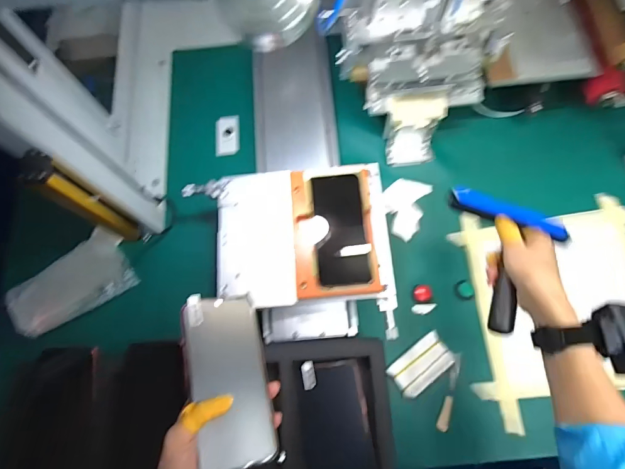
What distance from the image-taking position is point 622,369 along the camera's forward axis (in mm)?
366

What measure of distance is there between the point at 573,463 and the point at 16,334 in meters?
0.72

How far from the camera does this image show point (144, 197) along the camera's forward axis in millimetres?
627

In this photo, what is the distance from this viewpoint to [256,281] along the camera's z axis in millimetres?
538

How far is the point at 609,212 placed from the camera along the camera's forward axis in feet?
2.09

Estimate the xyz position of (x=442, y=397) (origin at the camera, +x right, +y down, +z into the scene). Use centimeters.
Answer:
(19.3, 24.1, 56.2)

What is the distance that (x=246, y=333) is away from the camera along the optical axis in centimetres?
39.8

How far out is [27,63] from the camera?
0.40 meters

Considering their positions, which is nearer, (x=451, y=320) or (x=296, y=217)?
(x=296, y=217)

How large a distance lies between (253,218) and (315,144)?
0.17m

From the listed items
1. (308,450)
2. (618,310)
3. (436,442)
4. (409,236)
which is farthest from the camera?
(409,236)

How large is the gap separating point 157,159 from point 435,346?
1.911 ft

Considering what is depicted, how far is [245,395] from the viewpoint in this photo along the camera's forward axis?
37.2 cm

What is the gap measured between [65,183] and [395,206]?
47.4 centimetres

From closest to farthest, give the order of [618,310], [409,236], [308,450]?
[618,310]
[308,450]
[409,236]

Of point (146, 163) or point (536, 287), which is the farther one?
point (146, 163)

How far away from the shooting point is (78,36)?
78.2 cm

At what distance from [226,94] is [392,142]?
333 mm

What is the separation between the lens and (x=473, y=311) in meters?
0.59

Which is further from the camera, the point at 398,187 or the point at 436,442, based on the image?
the point at 398,187

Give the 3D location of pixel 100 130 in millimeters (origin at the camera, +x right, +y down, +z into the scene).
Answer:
(-302, -149, 541)

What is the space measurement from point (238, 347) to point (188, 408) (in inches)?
2.87

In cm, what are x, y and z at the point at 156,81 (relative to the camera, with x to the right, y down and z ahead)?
(-30.1, -29.6, 73.2)
